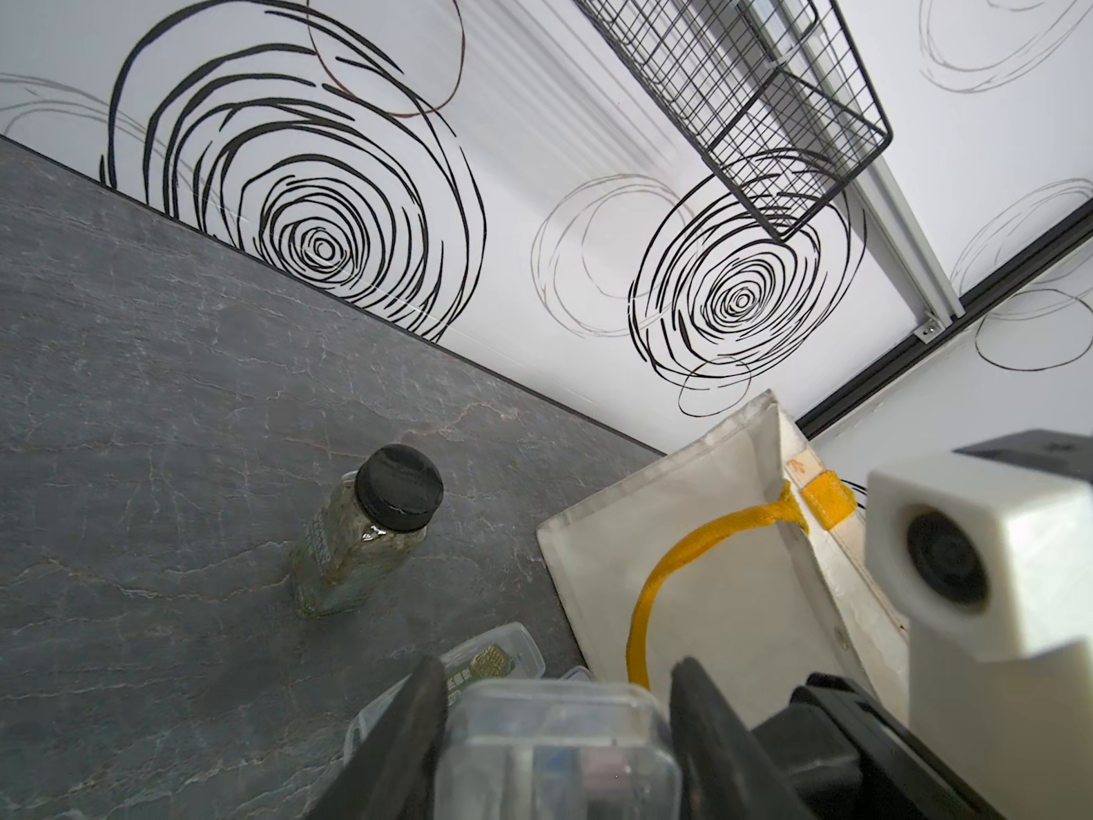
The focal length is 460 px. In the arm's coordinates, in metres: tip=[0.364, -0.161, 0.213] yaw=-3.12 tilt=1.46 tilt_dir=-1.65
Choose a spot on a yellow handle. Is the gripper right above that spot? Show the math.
Yellow handle: at (760, 516)
Where the gripper would land: (551, 679)
Error right in the picture ≈ 0.176 m
Error up in the picture ≈ 0.152 m
Picture right, in the arm's axes = (cos(yaw), sin(yaw)) = (cos(-3.12), sin(-3.12)) = (-1.000, -0.022)
Picture up, in the arm's axes = (-sin(yaw), cos(yaw)) = (0.022, -1.000)
Move = error right * picture right + error up * picture up = 0.176 * (-1.000, -0.022) + 0.152 * (0.022, -1.000) = (-0.173, -0.156) m
Target = tip + move = (0.364, -0.161) + (-0.173, -0.156) = (0.191, -0.317) m
Distance to move = sqrt((-0.173)^2 + (-0.156)^2) = 0.233 m
Lined up (within 0.02 m)? 0.233 >= 0.02, so no
